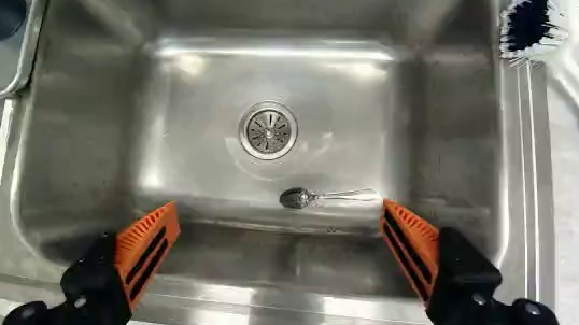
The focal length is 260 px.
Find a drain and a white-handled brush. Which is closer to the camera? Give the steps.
Drain: pixel (268, 131), depth ≈ 47.4 cm
White-handled brush: pixel (545, 34), depth ≈ 22.3 cm
Compare the depths: 22.3 < 47.4
Closer: white-handled brush
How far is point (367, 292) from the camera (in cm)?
25.7
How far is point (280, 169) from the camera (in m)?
0.459
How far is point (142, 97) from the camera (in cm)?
48.3
